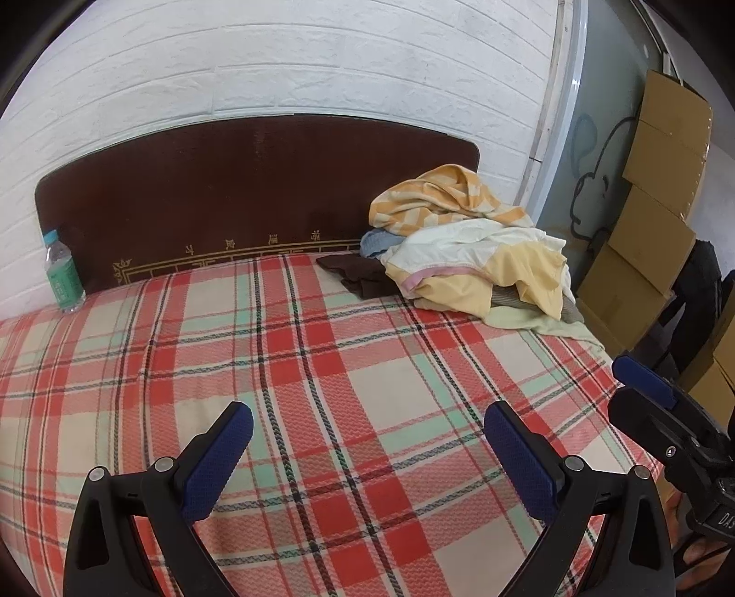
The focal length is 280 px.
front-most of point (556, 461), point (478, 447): point (556, 461)
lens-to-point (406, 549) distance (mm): 178
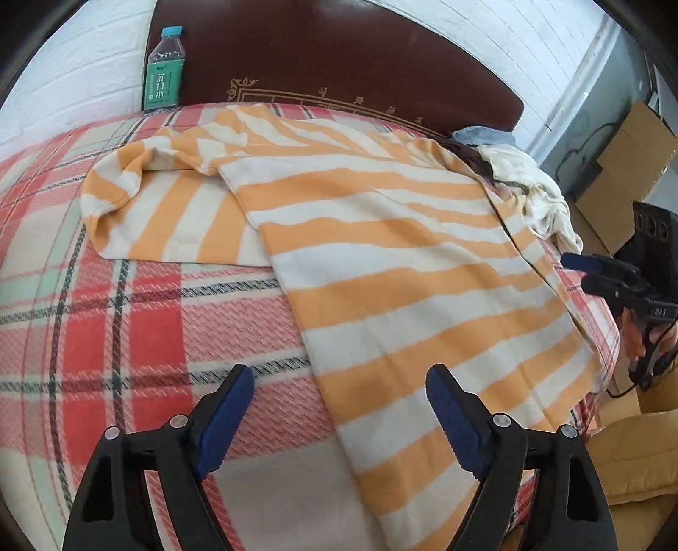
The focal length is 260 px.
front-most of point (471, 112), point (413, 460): point (413, 460)
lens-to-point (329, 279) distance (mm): 156
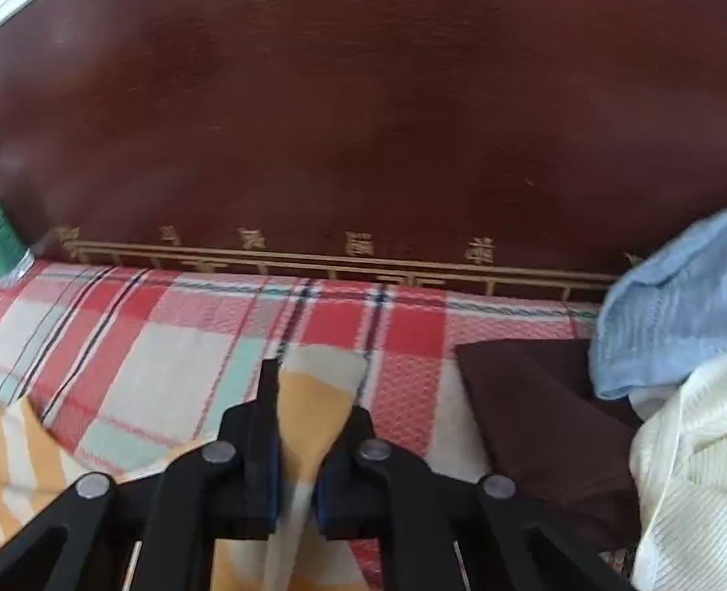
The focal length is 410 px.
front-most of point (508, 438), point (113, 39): point (508, 438)
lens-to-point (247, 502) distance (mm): 67
